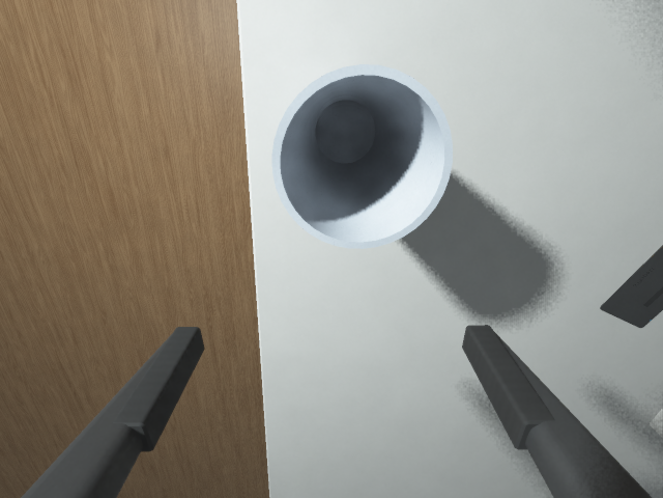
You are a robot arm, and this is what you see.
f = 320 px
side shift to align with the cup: 2.1 cm right.
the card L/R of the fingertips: Right.
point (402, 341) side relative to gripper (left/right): Right.
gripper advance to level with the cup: 15.2 cm.
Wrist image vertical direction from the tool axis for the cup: Up.
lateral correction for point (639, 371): Right.
